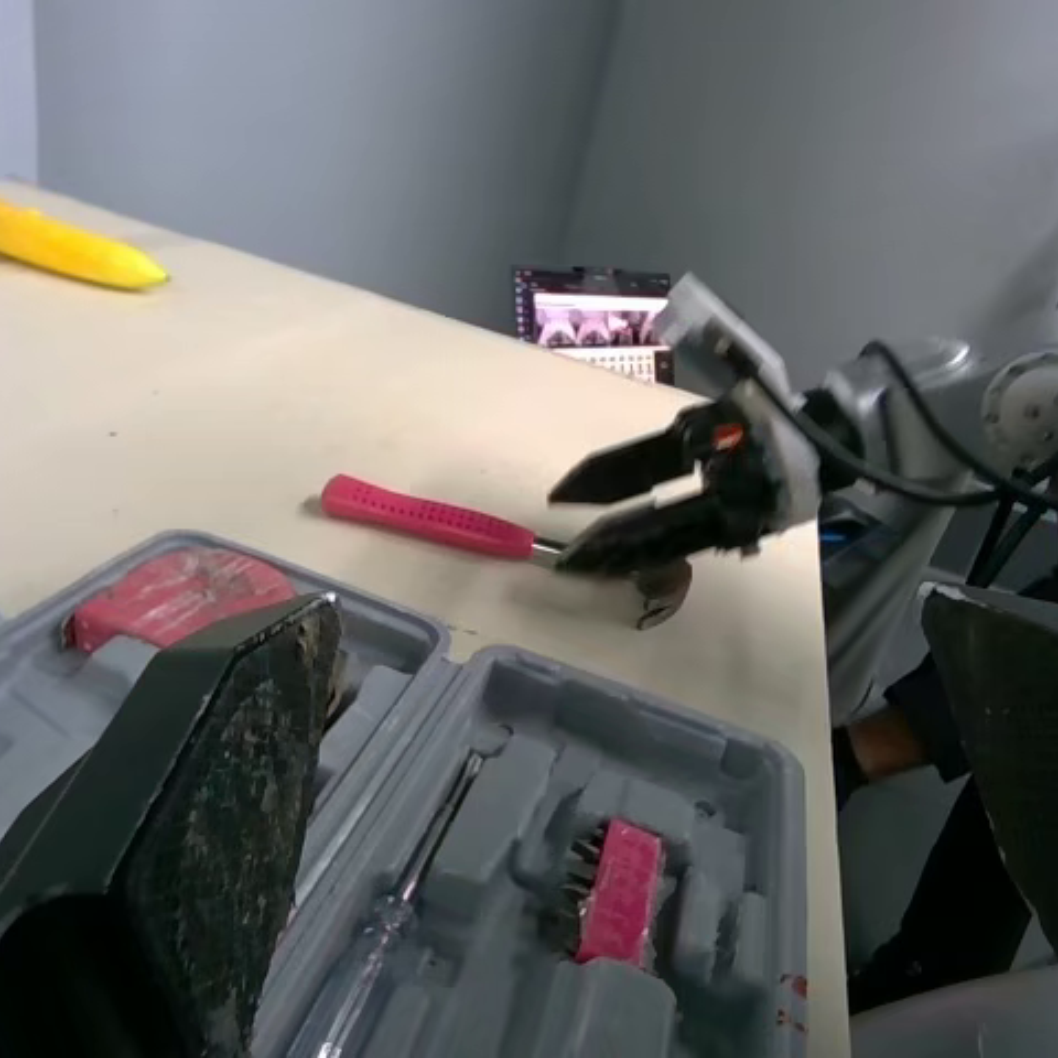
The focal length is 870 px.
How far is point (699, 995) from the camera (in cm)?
20.7
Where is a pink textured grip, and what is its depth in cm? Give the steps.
Location: (347, 497)
Edges: (322, 491), (531, 545)
Size in pixels = sqrt((531 - 322)**2 + (545 - 491)**2) = 216 px
Actual size ~ 9.8 cm
Distance = focal length * actual size / size in pixels = 870 * 9.8 / 216 = 39.5 cm
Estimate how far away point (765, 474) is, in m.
0.33
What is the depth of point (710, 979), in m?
0.21
